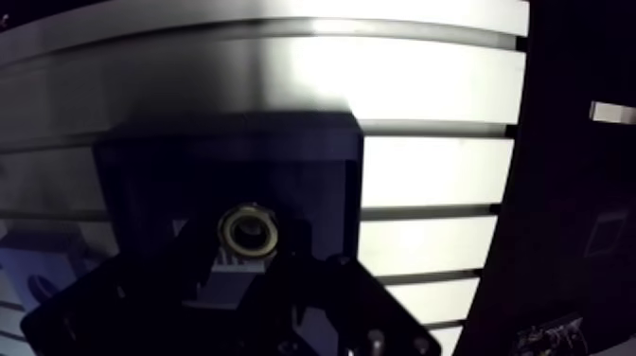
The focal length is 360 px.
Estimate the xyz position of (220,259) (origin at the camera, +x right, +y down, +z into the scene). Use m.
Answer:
(-0.054, 0.042, 0.204)

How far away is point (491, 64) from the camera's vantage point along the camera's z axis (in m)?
0.164

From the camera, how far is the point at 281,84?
0.551 feet

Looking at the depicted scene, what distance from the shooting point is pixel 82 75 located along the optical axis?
15.9 centimetres

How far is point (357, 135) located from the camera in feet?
0.491

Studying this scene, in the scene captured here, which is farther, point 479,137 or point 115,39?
point 479,137

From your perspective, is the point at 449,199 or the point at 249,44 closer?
the point at 249,44

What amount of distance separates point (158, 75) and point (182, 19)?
0.100 ft

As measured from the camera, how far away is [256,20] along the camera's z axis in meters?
0.159

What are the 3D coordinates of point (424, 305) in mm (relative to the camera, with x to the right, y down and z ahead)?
(77, 82, 235)

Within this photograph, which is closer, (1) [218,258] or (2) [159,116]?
(2) [159,116]

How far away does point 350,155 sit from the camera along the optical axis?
0.154m

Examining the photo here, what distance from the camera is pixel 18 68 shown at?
0.513 ft

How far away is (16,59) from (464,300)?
33.5 centimetres

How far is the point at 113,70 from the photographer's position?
160mm

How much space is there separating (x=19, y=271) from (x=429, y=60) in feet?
0.952

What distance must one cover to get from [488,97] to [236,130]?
0.130 m

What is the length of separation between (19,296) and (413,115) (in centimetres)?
29.8

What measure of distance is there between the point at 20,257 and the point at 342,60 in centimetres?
23.7

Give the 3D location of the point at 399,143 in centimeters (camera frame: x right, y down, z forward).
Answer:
(4.4, -2.3, 18.3)

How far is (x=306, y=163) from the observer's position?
179mm
